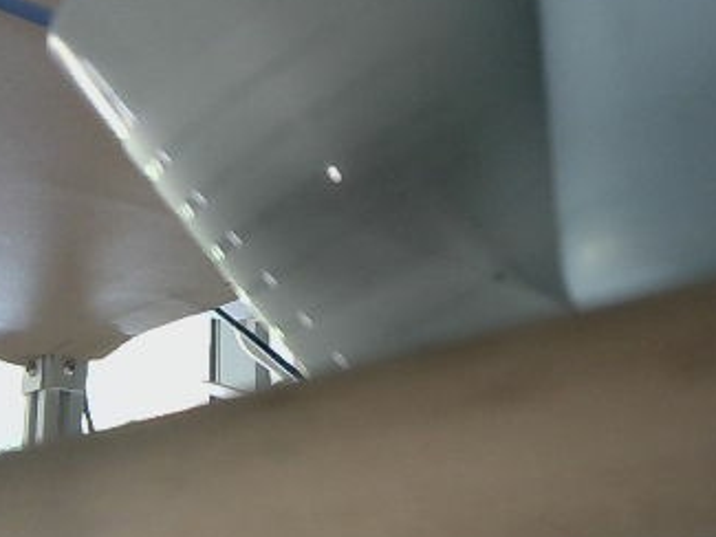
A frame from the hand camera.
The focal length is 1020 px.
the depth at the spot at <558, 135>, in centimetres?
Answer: Roughly 9.0 centimetres.
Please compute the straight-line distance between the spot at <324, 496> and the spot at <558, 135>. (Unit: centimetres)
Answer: I'd say 4.2 centimetres.
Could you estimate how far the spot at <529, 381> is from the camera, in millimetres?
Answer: Around 59 millimetres.
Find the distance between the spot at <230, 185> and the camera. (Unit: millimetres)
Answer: The camera is 115 millimetres from the spot at <230, 185>.
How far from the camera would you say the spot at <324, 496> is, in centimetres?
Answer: The camera is 6.3 centimetres from the spot at <324, 496>.
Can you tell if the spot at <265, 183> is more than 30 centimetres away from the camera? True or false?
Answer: false
